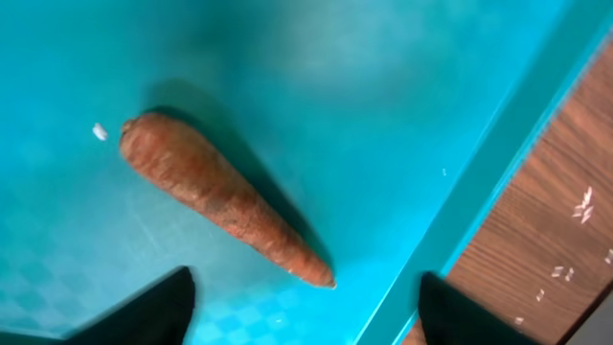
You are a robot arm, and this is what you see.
in-plane offset from the tool axis to the teal tray @ (374, 104) (millimeters; count left and down as positive): [-32, -37]
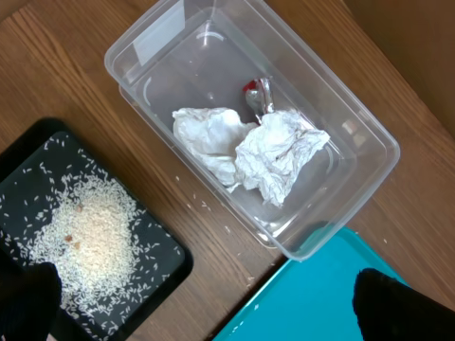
in-plane offset from the tool axis to the teal tray @ (299, 309) (millimeters; positive means left and down): [-127, +290]
